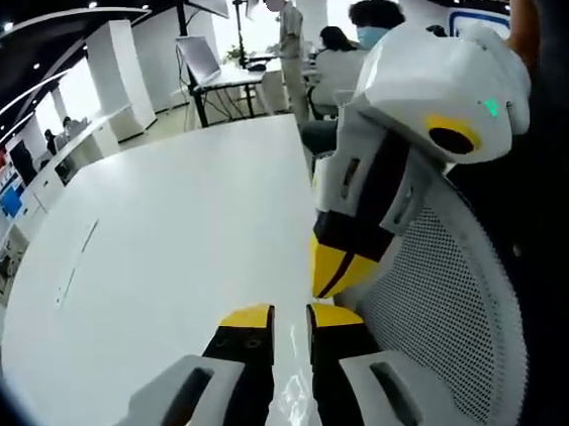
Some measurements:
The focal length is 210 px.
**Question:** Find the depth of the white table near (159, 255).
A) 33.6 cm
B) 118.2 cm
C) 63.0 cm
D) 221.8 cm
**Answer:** A

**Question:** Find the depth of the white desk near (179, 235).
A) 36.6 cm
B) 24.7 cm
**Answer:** A

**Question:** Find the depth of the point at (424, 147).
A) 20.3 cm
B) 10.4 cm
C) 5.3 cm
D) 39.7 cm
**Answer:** B

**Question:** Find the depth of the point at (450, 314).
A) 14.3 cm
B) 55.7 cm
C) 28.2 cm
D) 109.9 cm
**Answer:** A

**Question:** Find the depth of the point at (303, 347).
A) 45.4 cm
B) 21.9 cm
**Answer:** B

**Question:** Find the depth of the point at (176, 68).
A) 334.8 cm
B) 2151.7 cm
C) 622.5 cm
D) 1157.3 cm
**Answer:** A

